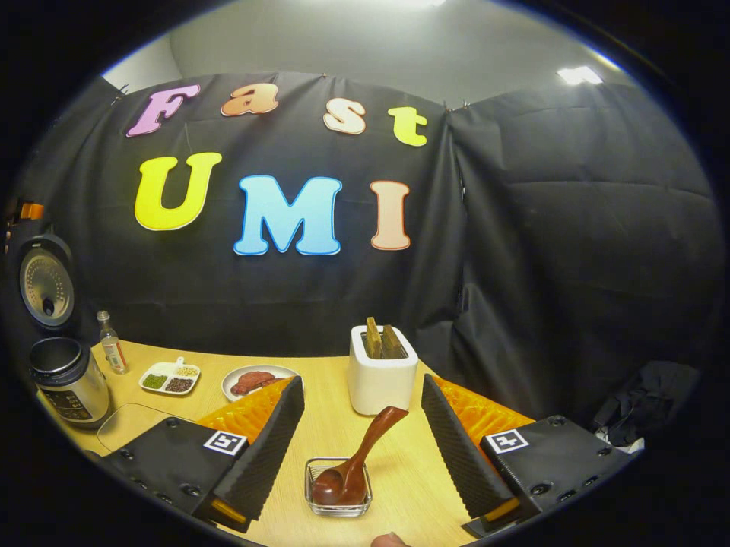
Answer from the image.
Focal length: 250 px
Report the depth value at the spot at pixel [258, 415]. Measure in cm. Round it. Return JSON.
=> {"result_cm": 9}
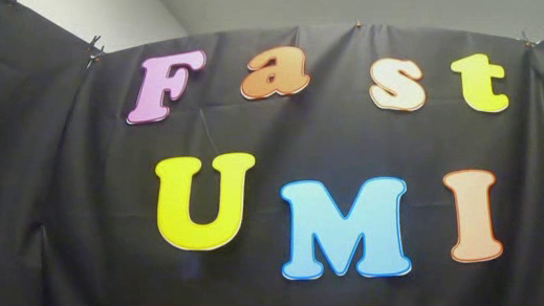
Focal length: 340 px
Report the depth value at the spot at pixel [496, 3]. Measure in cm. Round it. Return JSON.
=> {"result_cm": 215}
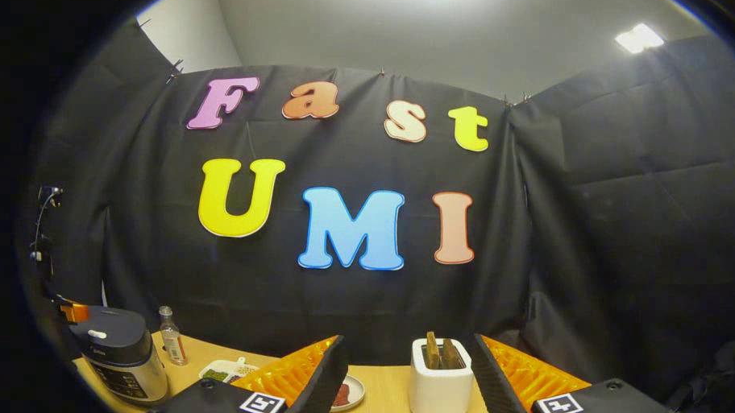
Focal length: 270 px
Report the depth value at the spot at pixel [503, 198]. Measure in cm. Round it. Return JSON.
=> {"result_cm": 98}
